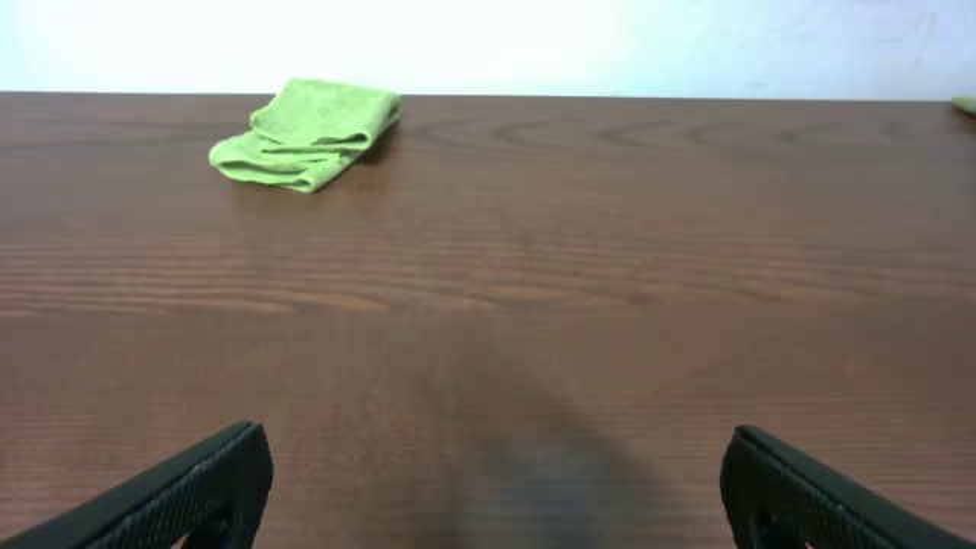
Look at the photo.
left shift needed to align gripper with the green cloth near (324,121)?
Yes
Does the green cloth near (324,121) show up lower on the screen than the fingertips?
No.
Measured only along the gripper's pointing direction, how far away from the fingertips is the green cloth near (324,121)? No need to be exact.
Looks like 41 cm.
